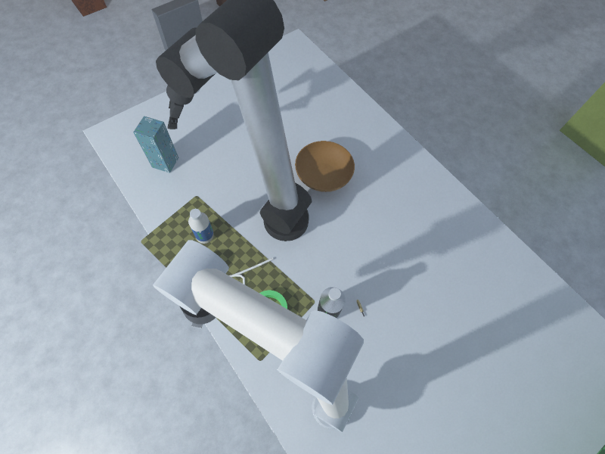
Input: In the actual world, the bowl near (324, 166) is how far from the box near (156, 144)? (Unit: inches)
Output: around 21.4 inches
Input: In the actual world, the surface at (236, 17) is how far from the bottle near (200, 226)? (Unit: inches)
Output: around 24.2 inches
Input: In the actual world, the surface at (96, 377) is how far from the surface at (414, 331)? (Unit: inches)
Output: around 54.9 inches
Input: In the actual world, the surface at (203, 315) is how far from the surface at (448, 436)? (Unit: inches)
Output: around 29.0 inches
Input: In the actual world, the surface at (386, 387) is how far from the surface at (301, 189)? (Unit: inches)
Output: around 23.4 inches
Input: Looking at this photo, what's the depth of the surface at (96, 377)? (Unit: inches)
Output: around 67.4 inches
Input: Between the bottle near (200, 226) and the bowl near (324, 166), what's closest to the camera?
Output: the bottle
